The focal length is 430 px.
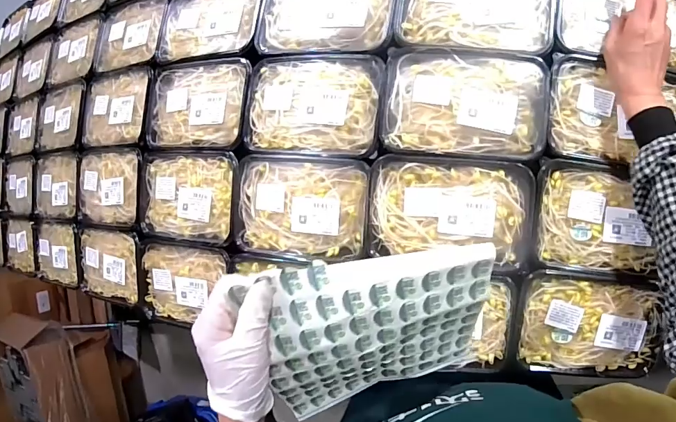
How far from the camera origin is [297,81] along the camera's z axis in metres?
0.519

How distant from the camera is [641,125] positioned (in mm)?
342

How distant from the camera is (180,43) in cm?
58.0

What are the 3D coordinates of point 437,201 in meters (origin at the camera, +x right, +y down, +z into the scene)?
(0.108, -0.010, 0.458)

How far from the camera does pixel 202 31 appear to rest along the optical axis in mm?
562

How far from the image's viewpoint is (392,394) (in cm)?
53.3

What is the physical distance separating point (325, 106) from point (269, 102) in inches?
3.08

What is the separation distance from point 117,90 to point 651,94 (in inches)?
29.12

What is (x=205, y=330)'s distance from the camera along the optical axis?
307mm

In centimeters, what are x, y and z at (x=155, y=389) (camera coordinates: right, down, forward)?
(-100.9, 85.7, 196.0)

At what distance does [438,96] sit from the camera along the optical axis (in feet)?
1.488

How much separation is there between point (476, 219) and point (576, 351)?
7.69 inches

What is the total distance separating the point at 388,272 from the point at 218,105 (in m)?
0.368

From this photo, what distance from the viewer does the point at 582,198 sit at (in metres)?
0.410

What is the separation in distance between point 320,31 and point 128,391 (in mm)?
1958

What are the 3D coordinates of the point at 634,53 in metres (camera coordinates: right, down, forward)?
(0.274, -0.166, 0.327)

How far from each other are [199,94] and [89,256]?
1.155 ft

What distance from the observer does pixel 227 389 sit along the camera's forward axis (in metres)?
0.301
